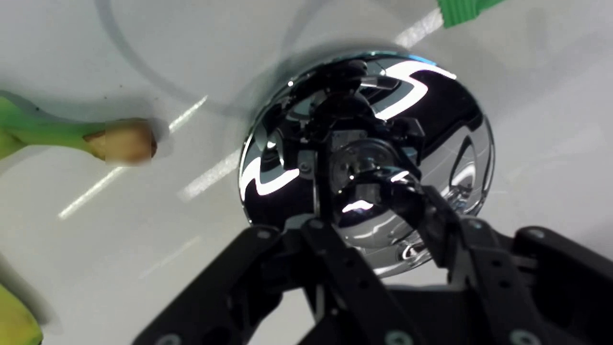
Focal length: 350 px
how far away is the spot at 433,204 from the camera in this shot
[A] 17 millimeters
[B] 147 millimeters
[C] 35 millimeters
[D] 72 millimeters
B
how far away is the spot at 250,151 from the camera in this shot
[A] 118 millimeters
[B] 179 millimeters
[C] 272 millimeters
B
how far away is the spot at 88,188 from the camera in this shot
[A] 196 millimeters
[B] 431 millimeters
A
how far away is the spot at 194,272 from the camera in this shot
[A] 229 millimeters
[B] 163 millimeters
A
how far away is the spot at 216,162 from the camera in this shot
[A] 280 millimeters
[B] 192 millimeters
B
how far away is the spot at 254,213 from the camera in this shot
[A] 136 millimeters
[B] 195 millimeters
B
